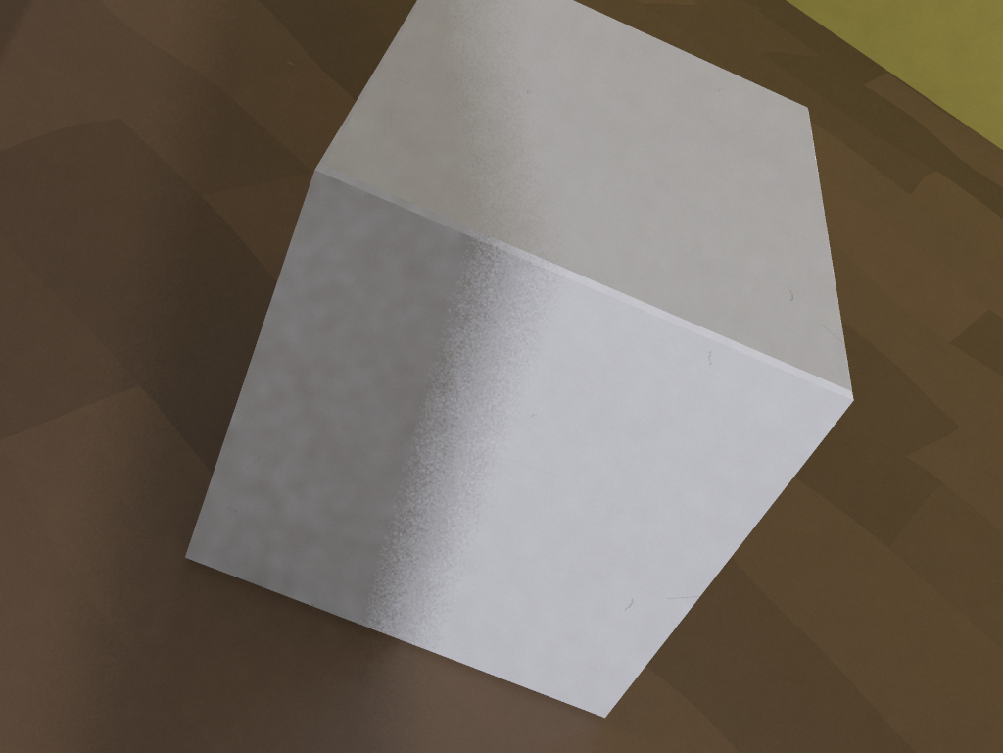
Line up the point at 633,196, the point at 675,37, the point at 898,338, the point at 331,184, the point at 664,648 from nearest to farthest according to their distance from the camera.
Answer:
1. the point at 331,184
2. the point at 633,196
3. the point at 664,648
4. the point at 898,338
5. the point at 675,37

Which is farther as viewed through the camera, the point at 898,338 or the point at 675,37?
the point at 675,37

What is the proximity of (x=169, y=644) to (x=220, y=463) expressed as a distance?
0.032 meters

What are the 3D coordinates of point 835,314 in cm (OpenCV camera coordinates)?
(5.3, -1.0, 18.6)

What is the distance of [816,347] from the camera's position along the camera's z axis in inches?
6.93

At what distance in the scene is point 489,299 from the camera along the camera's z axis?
169mm

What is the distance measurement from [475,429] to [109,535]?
0.244 ft

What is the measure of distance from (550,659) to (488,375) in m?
0.065

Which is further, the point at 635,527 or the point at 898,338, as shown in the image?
the point at 898,338

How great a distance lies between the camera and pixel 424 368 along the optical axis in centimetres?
17.9

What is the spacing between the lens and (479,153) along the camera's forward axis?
7.11 inches

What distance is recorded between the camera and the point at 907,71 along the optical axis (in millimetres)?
591

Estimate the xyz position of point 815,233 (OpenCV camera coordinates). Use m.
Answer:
(0.055, -0.025, 0.206)

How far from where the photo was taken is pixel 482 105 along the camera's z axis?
0.193 meters

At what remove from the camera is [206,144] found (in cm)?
31.4

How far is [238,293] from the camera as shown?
27.3 centimetres

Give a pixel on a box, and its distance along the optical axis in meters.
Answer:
(534, 348), 0.173 meters
